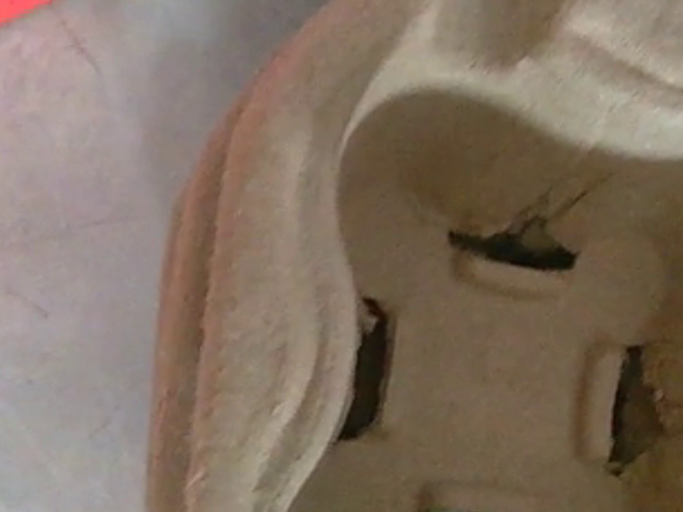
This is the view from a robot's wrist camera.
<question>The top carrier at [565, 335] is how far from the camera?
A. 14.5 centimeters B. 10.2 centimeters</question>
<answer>A. 14.5 centimeters</answer>
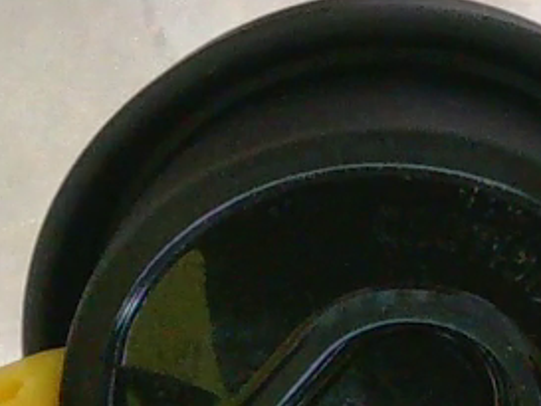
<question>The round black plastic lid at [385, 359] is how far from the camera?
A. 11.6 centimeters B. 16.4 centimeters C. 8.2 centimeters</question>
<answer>C. 8.2 centimeters</answer>
